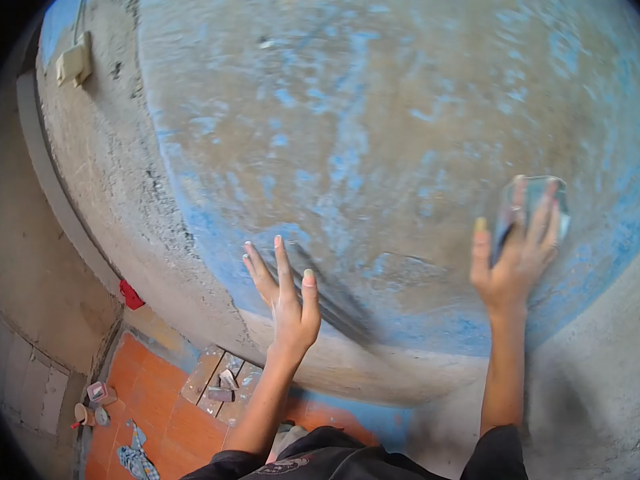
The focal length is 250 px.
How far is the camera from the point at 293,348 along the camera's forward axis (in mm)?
319

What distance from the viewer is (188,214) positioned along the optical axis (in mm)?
379

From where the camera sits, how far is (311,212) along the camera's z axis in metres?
0.302

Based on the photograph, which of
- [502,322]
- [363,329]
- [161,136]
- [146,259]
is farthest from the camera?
[146,259]

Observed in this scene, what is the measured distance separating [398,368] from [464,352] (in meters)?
0.209

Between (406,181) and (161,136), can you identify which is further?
(161,136)

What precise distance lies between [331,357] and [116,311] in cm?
207.3

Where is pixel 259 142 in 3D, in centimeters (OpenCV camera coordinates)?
(-6.7, -10.6, 24.8)

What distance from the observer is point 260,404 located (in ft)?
0.996

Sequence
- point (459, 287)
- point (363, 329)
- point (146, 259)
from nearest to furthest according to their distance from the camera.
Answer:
point (459, 287) → point (363, 329) → point (146, 259)

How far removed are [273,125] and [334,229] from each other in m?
0.149

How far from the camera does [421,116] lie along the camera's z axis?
0.603ft

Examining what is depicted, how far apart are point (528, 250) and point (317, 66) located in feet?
0.926

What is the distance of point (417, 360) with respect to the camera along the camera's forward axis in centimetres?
54.9

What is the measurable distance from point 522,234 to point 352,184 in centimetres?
19.5

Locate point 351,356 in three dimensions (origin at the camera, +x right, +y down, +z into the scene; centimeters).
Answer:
(8.2, 32.4, 62.7)

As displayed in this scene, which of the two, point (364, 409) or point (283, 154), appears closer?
point (283, 154)

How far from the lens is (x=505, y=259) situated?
0.211m

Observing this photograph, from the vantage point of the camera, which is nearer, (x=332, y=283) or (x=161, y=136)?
(x=161, y=136)

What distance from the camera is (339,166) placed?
0.808 ft

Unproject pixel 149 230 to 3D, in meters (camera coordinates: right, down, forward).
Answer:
(-0.391, -0.025, 0.465)

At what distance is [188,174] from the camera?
31.2cm

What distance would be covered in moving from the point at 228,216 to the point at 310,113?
21.0 centimetres
